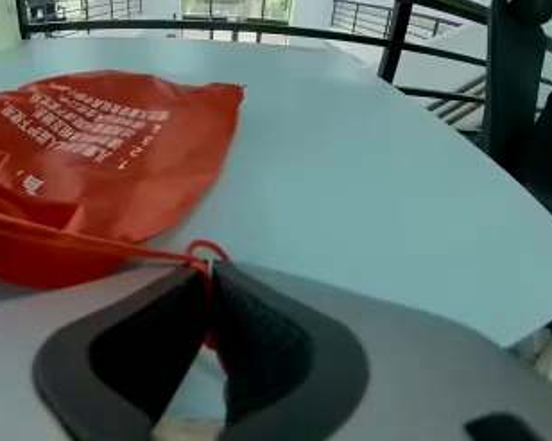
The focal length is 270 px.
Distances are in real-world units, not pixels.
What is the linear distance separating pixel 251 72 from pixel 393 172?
308mm

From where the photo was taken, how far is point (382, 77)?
932mm

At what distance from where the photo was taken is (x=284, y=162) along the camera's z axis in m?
0.245

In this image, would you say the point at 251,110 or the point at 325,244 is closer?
the point at 325,244

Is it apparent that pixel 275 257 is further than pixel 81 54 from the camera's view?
No

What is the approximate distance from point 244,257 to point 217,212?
1.53 inches

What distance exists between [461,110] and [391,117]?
132.58 inches

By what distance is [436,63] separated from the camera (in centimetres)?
244.0

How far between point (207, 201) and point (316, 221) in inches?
3.12

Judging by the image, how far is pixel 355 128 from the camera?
325 millimetres

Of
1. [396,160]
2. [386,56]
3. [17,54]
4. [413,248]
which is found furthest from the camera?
[386,56]

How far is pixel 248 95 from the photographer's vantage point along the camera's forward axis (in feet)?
1.126

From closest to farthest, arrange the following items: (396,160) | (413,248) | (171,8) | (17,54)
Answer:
(413,248), (396,160), (17,54), (171,8)

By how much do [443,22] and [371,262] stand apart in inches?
200.36

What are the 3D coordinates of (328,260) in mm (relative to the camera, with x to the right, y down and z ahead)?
(33, 26, 179)

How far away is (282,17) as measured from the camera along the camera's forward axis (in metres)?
4.894

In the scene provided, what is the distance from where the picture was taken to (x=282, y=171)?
23.5 centimetres

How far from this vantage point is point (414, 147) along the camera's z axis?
31.2 cm

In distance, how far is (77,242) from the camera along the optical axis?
0.126 meters

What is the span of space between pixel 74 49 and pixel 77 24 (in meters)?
0.337

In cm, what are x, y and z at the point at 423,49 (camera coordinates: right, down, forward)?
(62.1, -61.4, 88.7)

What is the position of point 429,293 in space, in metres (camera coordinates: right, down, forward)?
(0.096, 0.049, 0.173)

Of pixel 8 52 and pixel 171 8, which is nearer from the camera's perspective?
pixel 8 52
